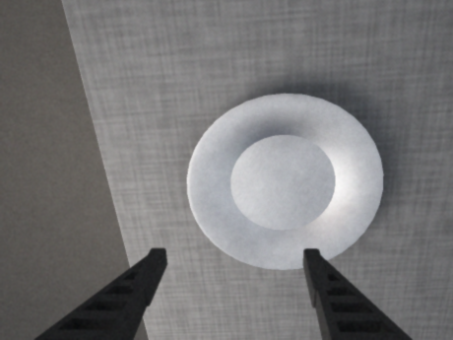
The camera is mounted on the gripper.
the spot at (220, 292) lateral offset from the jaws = Left by 2.9 centimeters.
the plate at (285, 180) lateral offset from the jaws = Right by 3.5 centimeters.
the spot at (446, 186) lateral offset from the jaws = Right by 18.2 centimeters.
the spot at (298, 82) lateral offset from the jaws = Right by 4.3 centimeters.
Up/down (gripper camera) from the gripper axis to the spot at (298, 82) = Up.
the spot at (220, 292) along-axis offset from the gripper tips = 13.8 centimeters.
